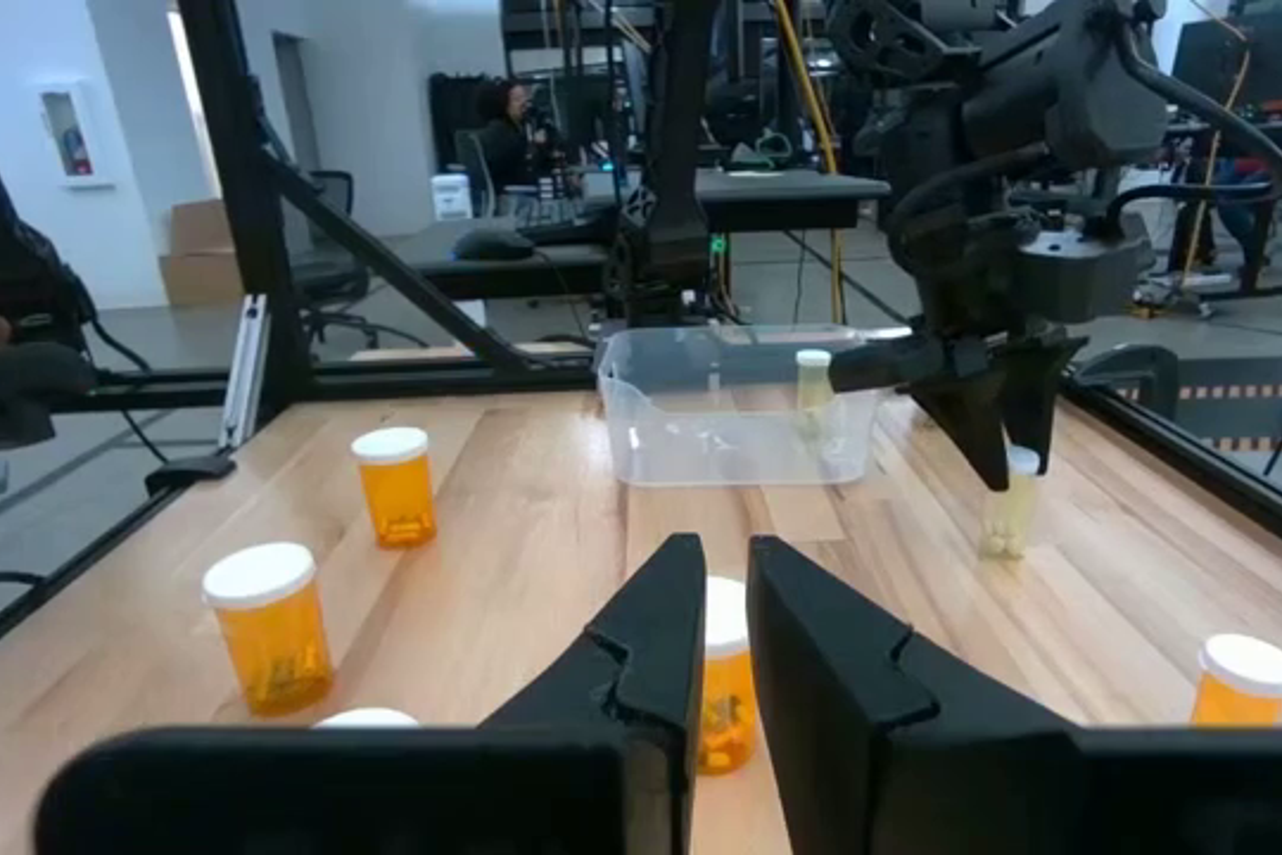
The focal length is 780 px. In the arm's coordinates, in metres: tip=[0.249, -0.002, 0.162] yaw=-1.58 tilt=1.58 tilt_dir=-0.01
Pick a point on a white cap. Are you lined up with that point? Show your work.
White cap: pixel (262, 573)
Where the gripper would land if lowered vertically: below the image
Gap right in the image ≈ -0.185 m
Gap up in the image ≈ 0.195 m
Image right, in the arm's axes = (cos(yaw), sin(yaw)) = (cos(-1.58), sin(-1.58)) = (-0.009, -1.000)
Image up, in the arm's axes = (-sin(yaw), cos(yaw)) = (1.000, -0.009)
Move = gap right * image right + gap up * image up = -0.185 * (-0.009, -1.000) + 0.195 * (1.000, -0.009) = (0.197, 0.183) m
New position = tip + move = (0.249, -0.002) + (0.197, 0.183) = (0.446, 0.181) m
Distance to move = sqrt(0.197^2 + 0.183^2) = 0.269 m
Lined up (within 0.02 m)? 0.269 >= 0.02, so no
